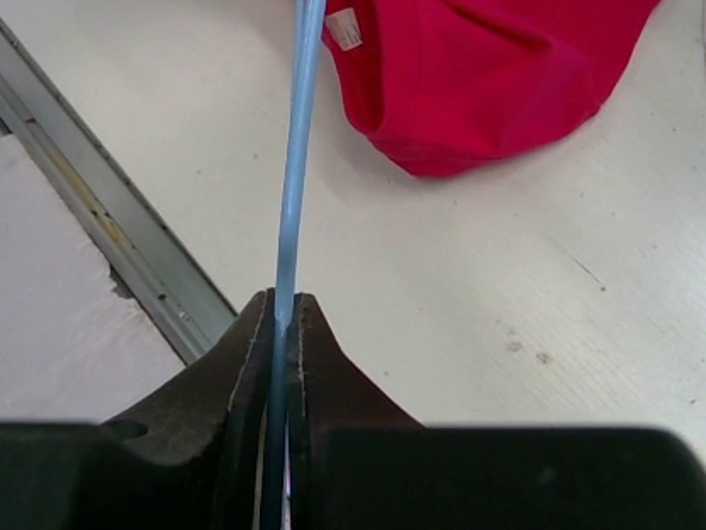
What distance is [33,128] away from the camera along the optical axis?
45.2 centimetres

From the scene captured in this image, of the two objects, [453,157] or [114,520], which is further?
[453,157]

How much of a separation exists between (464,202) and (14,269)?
0.29 m

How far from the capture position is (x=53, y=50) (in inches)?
18.10

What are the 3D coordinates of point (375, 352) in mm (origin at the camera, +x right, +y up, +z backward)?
(12, -47, -369)

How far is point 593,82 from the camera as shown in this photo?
0.37 meters

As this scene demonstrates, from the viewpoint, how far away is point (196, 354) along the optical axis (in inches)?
15.32

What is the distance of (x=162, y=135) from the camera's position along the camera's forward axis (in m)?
0.42

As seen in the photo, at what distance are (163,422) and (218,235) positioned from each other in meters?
0.33

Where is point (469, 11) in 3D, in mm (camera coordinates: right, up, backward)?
(61, 134, -346)

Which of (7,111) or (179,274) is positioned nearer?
(179,274)

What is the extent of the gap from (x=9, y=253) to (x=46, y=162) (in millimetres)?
68

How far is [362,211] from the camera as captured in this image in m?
0.39

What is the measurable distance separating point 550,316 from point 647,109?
0.13m

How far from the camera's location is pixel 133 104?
1.429 ft

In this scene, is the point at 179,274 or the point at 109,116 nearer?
the point at 179,274

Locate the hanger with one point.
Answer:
[308, 16]

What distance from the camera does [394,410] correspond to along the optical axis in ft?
0.28
